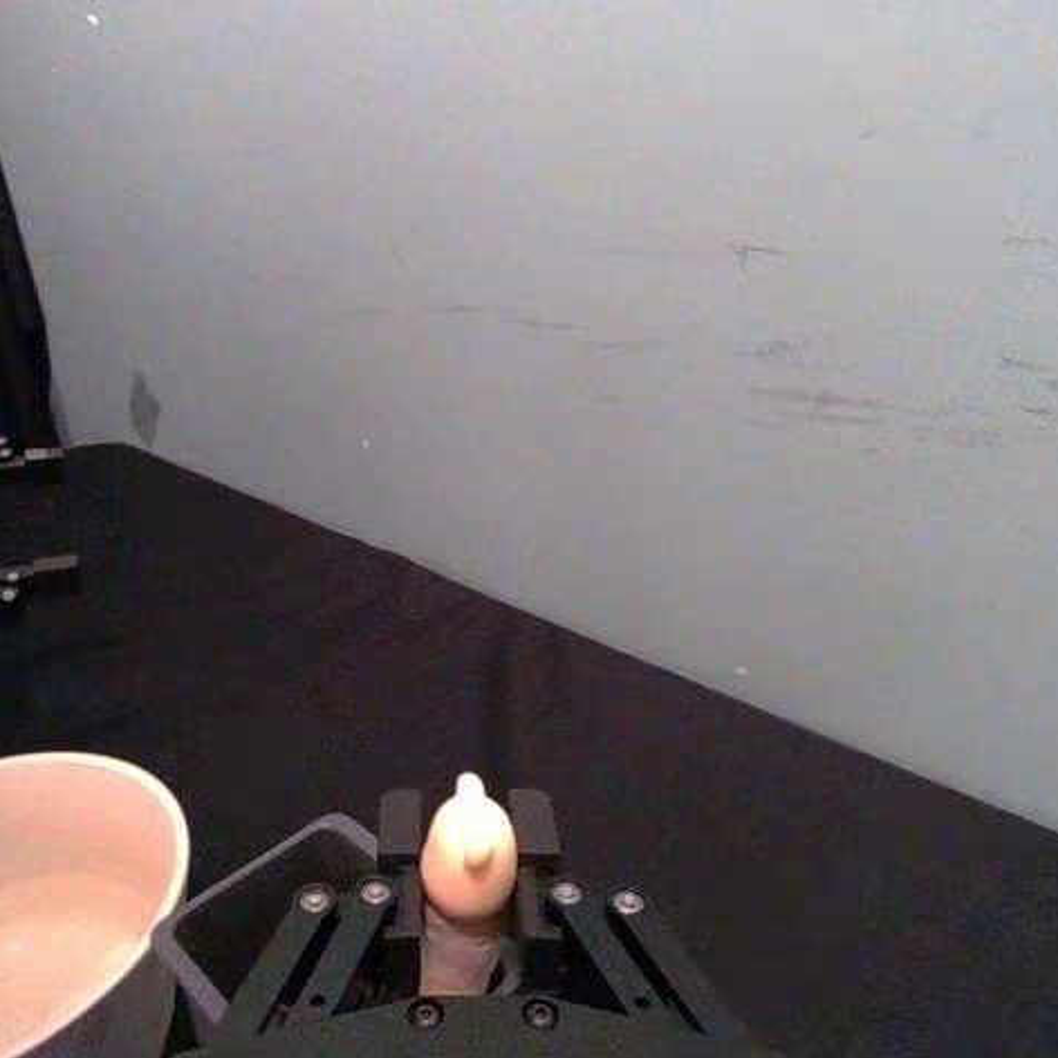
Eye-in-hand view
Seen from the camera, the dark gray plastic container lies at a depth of 190 millimeters.
